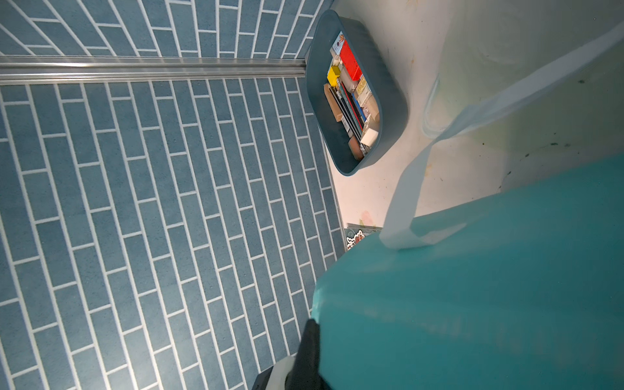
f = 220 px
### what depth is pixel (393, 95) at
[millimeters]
327mm

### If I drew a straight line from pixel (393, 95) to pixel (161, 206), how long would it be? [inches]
20.8in

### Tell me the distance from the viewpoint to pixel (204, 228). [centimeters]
53.9cm

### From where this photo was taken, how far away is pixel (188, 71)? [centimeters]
51.8cm

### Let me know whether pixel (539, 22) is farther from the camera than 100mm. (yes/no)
Yes

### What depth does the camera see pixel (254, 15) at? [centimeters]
45.2cm

